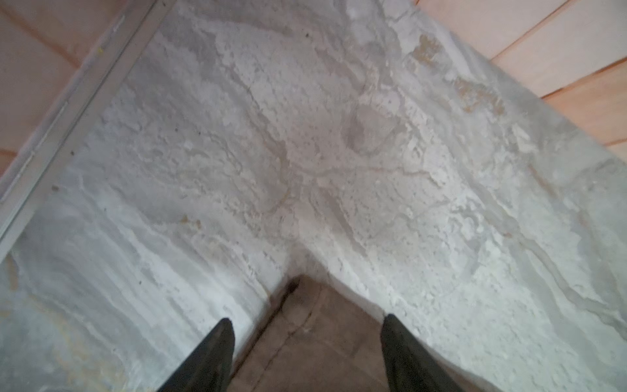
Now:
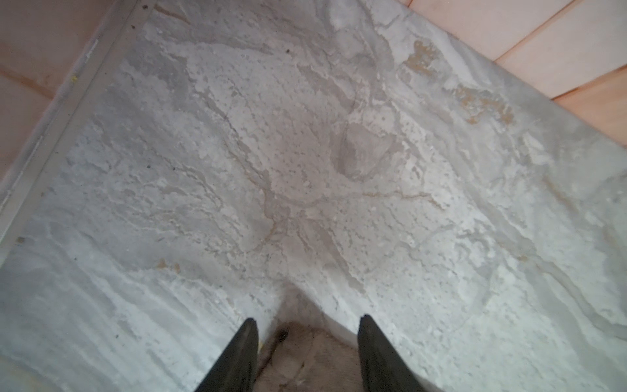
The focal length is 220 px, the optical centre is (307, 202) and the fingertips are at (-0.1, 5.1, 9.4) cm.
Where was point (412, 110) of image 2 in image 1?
[416, 97]
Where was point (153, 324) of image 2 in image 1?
[174, 274]
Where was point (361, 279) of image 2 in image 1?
[364, 244]
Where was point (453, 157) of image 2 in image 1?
[450, 141]
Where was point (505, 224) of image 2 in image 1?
[493, 204]
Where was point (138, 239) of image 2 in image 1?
[163, 195]
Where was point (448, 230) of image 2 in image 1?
[443, 205]
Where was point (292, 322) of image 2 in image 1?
[301, 274]
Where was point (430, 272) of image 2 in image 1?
[426, 242]
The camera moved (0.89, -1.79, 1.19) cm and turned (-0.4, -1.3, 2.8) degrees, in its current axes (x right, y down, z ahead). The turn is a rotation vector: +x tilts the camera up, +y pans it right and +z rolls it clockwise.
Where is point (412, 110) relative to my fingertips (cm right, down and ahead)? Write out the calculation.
In image 1: (416, 97)
Lens distortion: small
Without the rotation = (416, 97) rotated by (0.4, 1.3, -2.8) degrees = (417, 88)
Disparity in y = 88 − 110 = -22 px
Pixels from centre = 88 − 202 = -114 px
Depth = (focal length × move down − pixels from centre × move ahead) / disparity = (220 × (-1.79) − (-114) × 1.19) / (-22) = (-393.8 − (-135.66)) / (-22) = -258.14 / (-22) = 11.7 cm
Right of the camera ≈ 5.6 cm
Down from the camera ≈ -4.6 cm
From the fingertips = (right, down, depth) − fingertips = (5.6, -4.6, 11.7) − (-0.1, 5.1, 9.4) = (5.7, -9.7, 2.3) cm
Would the fingertips close on that exact spot? no
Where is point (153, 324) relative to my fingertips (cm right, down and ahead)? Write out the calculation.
In image 1: (174, 274)
Lens distortion: small
Without the rotation = (174, 274) rotated by (0.4, 1.3, -2.8) degrees = (185, 278)
Disparity in y = 278 − 324 = -46 px
Pixels from centre = 278 − 202 = 76 px
Depth = (focal length × move down − pixels from centre × move ahead) / disparity = (220 × (-1.79) − 76 × 1.19) / (-46) = (-393.8 − 90.44) / (-46) = -484.24 / (-46) = 10.5 cm
Right of the camera ≈ -7.3 cm
Down from the camera ≈ 5.5 cm
From the fingertips = (right, down, depth) − fingertips = (-7.3, 5.5, 10.5) − (-0.1, 5.1, 9.4) = (-7.2, 0.4, 1.1) cm
Would the fingertips close on that exact spot? no
